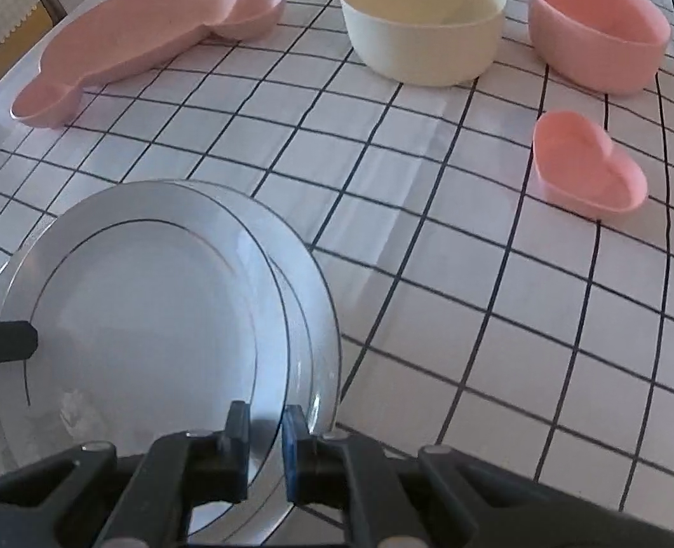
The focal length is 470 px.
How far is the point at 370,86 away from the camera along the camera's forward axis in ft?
0.983

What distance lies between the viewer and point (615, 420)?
18.3 centimetres

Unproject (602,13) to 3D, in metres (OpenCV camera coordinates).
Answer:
(0.220, -0.207, 0.292)

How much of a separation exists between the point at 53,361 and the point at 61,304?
2.5 centimetres

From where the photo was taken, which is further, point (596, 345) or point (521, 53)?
point (521, 53)

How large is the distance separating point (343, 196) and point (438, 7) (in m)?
0.183

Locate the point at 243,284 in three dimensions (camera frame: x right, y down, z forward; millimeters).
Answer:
(-32, 4, 162)

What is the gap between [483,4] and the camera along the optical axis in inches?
11.16

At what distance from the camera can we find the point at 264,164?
27.3cm

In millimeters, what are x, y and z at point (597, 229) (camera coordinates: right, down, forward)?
(144, -26, 231)

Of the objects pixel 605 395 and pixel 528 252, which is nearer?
pixel 605 395

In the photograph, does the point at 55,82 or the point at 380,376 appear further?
the point at 55,82

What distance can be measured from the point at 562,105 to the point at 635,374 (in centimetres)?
18.0

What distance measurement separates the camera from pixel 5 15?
1310 mm

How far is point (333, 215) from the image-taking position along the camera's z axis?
0.250 m

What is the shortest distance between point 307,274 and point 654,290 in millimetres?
188

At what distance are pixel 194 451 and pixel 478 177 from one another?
0.217m

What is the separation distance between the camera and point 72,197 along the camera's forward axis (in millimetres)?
281

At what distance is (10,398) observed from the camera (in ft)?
0.543

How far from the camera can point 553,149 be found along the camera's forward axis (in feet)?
0.798

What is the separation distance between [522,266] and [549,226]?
0.103 feet

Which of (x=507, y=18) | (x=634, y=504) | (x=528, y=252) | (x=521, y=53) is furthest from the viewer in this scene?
(x=507, y=18)

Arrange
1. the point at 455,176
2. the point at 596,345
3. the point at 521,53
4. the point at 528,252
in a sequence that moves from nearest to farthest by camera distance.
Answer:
the point at 596,345 < the point at 528,252 < the point at 455,176 < the point at 521,53
